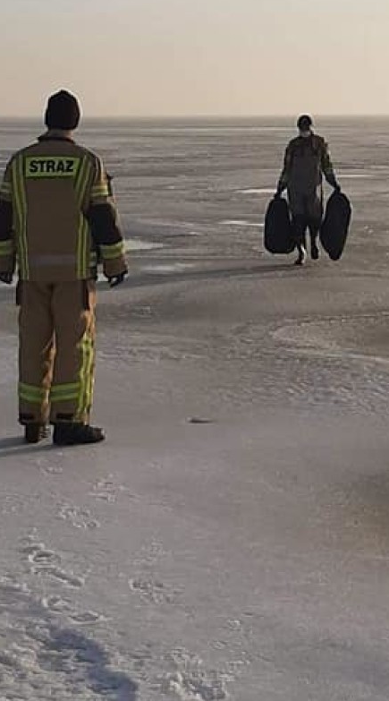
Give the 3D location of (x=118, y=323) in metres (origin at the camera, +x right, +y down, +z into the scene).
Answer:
(-0.61, -0.22, 10.86)

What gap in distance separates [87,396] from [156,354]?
245 centimetres

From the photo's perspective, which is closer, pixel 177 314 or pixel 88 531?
pixel 88 531

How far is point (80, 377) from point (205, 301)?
4.98 m

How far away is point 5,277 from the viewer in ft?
24.0

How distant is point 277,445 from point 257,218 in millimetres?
14423

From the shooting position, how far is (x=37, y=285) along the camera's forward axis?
7.13 metres

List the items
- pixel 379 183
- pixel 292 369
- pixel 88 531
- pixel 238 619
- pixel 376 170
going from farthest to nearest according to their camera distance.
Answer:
pixel 376 170 > pixel 379 183 > pixel 292 369 > pixel 88 531 > pixel 238 619

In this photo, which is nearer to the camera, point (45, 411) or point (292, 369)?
point (45, 411)

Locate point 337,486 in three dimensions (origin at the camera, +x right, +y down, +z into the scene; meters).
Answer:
(0.65, 0.61, 6.22)

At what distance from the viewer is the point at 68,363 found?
23.3 feet

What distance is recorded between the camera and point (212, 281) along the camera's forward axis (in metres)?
13.4

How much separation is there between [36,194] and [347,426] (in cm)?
207

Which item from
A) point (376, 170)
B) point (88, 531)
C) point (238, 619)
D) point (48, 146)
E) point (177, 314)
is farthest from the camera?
point (376, 170)

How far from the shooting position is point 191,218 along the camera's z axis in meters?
21.2

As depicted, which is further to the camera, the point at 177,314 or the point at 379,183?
the point at 379,183

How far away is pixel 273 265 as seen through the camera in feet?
48.8

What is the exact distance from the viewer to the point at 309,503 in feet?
19.5

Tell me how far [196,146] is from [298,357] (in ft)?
207

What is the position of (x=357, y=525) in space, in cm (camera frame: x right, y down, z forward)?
(67, 71, 565)

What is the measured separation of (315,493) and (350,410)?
167 cm

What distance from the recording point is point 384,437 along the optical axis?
23.4ft

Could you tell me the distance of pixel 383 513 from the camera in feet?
19.1
